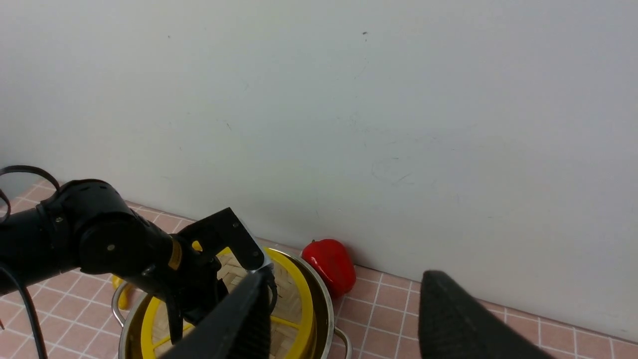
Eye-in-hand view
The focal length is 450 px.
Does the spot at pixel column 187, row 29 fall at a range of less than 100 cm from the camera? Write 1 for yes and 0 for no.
1
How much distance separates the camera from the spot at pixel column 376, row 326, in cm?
67.3 cm from the camera.
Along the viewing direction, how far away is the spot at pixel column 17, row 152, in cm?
91.2 cm or so.
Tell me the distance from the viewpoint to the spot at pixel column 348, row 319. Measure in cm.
About 68.4 cm from the camera.
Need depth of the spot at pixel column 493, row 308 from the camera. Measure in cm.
Depth: 69.7 cm.
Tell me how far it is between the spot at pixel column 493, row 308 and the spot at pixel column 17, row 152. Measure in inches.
Somewhere around 37.0 in.
